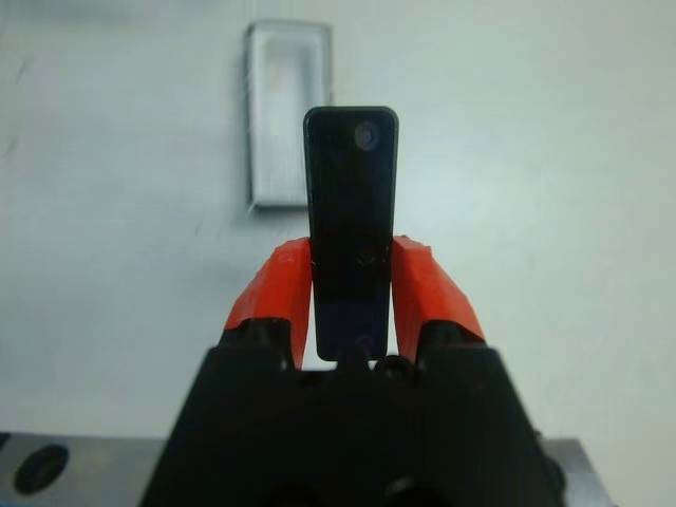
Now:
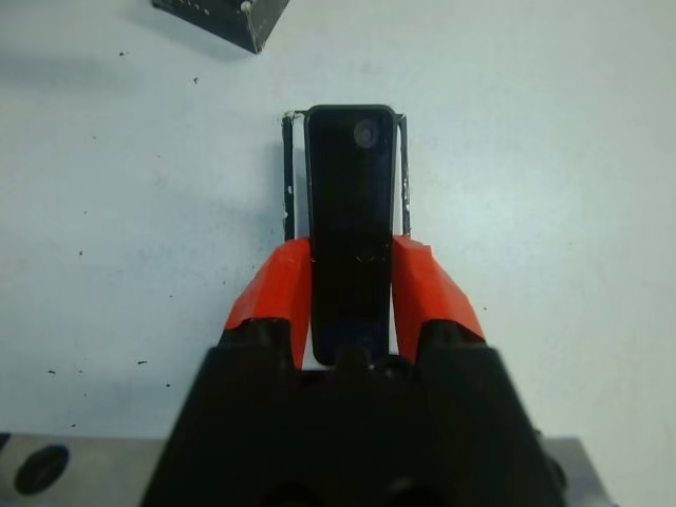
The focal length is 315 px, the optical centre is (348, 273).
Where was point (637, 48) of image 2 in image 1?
out of view
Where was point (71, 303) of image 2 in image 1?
[94, 169]
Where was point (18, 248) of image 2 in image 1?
[54, 131]
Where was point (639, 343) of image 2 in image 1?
[512, 208]
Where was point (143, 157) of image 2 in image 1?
[144, 69]
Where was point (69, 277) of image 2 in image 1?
[92, 151]
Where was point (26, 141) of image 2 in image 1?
[59, 58]
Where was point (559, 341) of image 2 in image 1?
[451, 204]
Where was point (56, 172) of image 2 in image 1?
[81, 79]
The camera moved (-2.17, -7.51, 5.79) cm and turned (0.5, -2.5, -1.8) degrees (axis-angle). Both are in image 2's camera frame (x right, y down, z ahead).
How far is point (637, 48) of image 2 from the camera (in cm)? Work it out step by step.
In image 1: out of view, so can't triangulate
Estimated depth: about 17.1 cm
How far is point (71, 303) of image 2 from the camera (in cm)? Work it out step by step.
In image 1: (94, 169)
Lens distortion: small
With the camera's turn undone = (94, 169) rotated by (-0.5, 2.5, 1.8) degrees = (120, 168)
Parallax in y = 168 - 303 = -135 px
Pixels from centre = 168 - 273 = -105 px
Depth = (focal length * move down - pixels from centre * move ahead) / parallax = (315 * (-7.51) - (-105) * 5.79) / (-135) = (-2365.65 - (-607.95)) / (-135) = -1757.7 / (-135) = 13.0 cm
